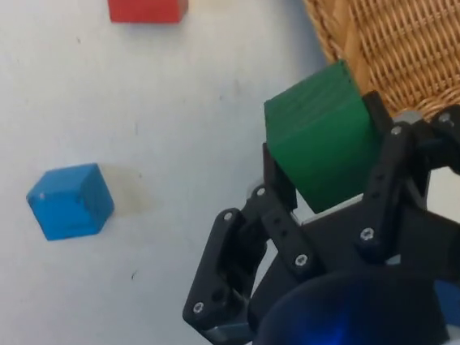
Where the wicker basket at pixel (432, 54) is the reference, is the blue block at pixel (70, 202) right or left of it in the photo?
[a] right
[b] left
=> [b] left
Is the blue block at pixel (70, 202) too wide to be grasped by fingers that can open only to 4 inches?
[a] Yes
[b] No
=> [b] No
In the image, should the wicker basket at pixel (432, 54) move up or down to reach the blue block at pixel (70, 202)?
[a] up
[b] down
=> [b] down
